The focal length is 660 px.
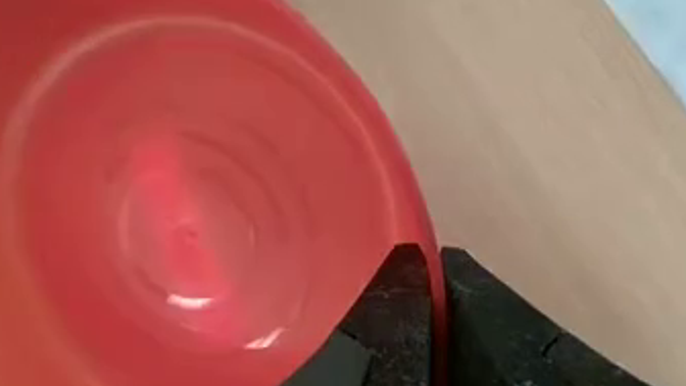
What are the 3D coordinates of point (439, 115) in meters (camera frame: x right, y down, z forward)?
(0.027, -0.021, 0.179)

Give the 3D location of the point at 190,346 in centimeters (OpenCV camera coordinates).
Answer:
(-3.3, 3.3, 14.7)

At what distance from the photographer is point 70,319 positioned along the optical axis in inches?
5.96

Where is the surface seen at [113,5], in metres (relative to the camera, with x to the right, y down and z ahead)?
(-0.043, -0.035, 0.125)

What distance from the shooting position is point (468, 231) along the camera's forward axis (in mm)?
175

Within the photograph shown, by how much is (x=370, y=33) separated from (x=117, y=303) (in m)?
0.097

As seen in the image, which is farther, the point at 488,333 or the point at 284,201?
the point at 284,201

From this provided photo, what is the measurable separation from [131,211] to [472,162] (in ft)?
0.286

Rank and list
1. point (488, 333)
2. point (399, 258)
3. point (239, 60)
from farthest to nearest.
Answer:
1. point (239, 60)
2. point (399, 258)
3. point (488, 333)

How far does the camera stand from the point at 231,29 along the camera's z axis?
12.3cm

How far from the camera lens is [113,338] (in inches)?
5.91

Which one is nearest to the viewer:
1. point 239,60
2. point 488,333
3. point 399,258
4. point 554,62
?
point 488,333

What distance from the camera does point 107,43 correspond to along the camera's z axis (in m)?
0.133

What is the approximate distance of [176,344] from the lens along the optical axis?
14.8 centimetres

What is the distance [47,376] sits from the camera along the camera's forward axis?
0.148 metres

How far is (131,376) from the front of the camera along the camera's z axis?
5.84 inches

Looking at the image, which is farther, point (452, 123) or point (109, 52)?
point (452, 123)

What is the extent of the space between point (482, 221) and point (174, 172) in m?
0.081

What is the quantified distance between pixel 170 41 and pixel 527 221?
0.100m

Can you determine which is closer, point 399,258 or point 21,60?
point 399,258

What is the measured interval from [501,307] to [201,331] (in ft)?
0.277

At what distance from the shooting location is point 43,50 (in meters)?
0.134
